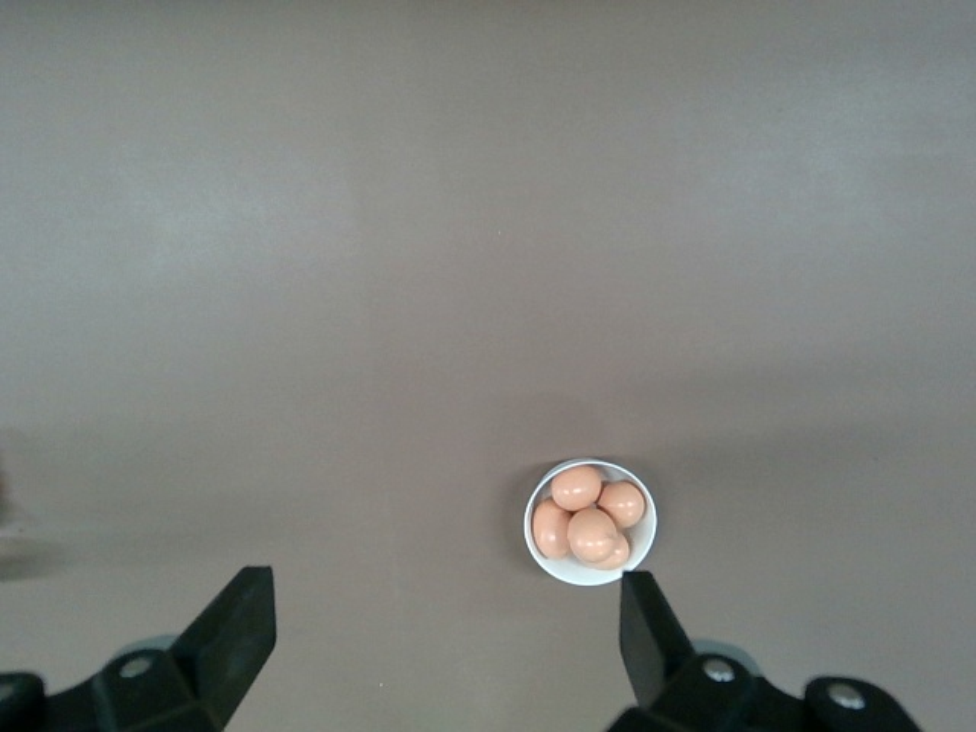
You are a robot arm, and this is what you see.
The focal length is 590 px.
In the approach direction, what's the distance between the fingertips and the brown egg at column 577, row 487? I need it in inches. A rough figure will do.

~14in.

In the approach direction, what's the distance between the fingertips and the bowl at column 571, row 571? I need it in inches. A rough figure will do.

~14in.

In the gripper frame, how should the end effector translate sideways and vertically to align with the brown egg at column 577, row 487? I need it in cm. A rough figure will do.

Right 9cm, down 9cm.

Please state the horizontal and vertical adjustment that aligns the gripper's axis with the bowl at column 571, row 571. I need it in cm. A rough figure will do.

Right 9cm, down 17cm.

